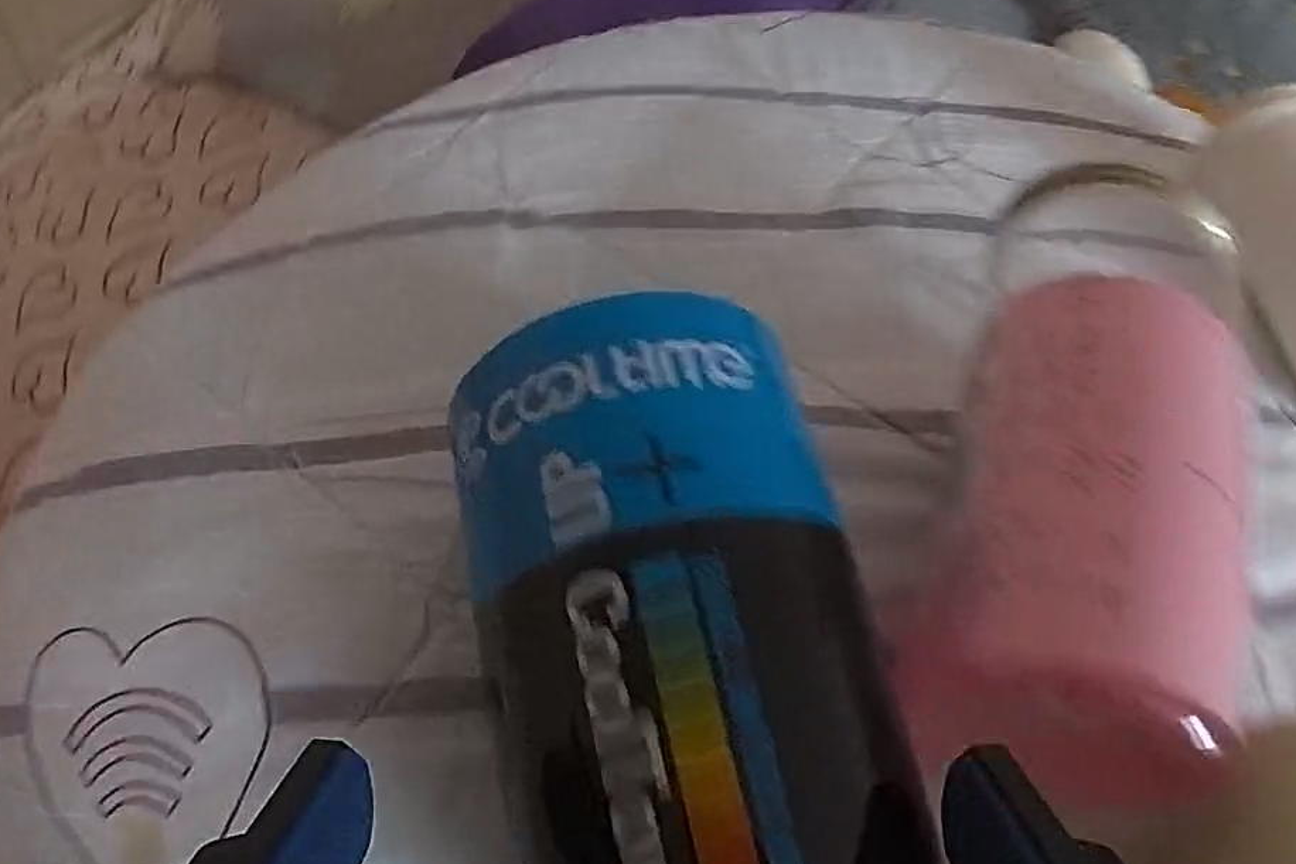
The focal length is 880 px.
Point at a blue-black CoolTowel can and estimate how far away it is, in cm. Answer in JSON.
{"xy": [712, 782], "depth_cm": 10.3}
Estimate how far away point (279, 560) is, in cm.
17.5
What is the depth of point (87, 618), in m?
0.166
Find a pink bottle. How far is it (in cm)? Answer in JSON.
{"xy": [1081, 622], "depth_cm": 12.0}
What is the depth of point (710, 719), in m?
0.107
